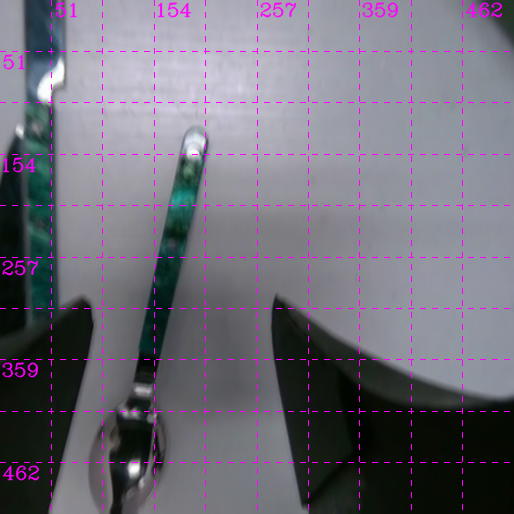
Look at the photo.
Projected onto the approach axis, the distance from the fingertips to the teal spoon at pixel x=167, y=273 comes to 1.9 in.
